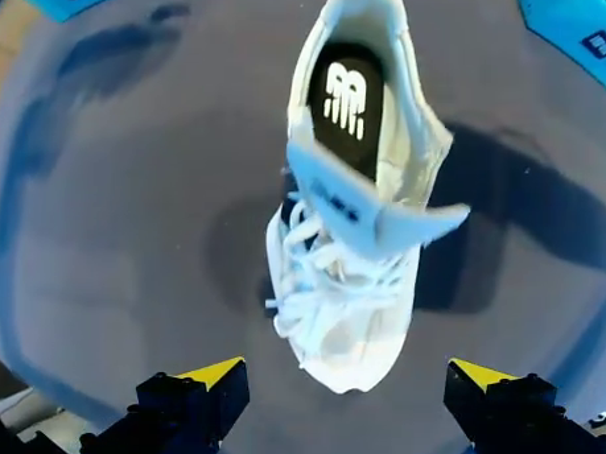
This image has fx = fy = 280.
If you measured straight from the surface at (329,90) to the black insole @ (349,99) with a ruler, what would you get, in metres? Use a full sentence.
The distance of the surface at (329,90) from the black insole @ (349,99) is about 0.016 metres.
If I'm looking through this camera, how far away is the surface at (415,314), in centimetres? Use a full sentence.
The camera sees the surface at (415,314) at a depth of 22.9 centimetres.
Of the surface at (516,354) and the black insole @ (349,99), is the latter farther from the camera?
no
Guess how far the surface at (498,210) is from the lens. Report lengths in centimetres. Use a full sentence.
Along the camera's viewing axis, the surface at (498,210) is 22.6 centimetres out.
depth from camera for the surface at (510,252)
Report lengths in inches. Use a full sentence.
The distance from the camera to the surface at (510,252) is 8.9 inches.
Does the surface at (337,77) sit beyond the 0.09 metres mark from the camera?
yes
